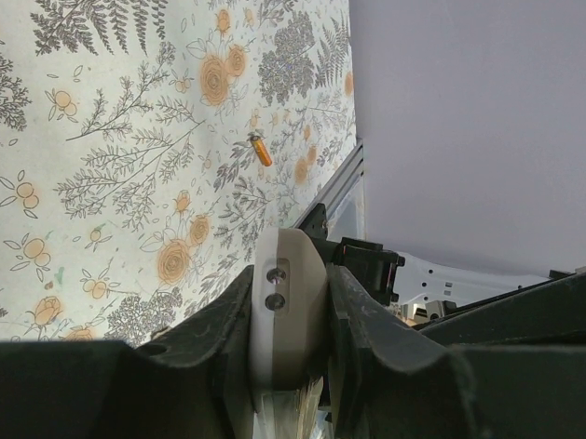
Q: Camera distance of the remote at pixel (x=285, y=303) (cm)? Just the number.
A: 10.4
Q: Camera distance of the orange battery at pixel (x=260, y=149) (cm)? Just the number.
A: 45.2
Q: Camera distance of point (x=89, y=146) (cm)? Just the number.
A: 27.4
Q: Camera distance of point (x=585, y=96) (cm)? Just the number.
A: 58.3
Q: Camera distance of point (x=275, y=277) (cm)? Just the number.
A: 10.8
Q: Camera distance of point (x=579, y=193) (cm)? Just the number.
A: 66.4
